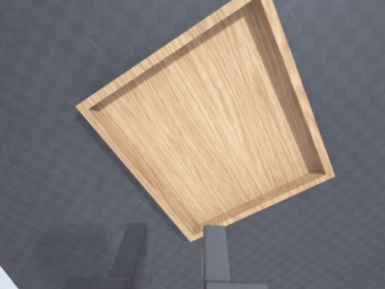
**How far is the tray @ column 216, row 119 from where the picture was taken?**
About 21.1 centimetres from the camera.

**Could you check if point column 93, row 186 is closer to the camera than 10 centimetres? Return a boolean.**
false

**Camera distance of point column 234, row 56?**
The camera is 18.9 centimetres from point column 234, row 56.

**Depth-wise, point column 47, row 272 or point column 321, row 157: which comes first?**
Point column 321, row 157 sits closer.

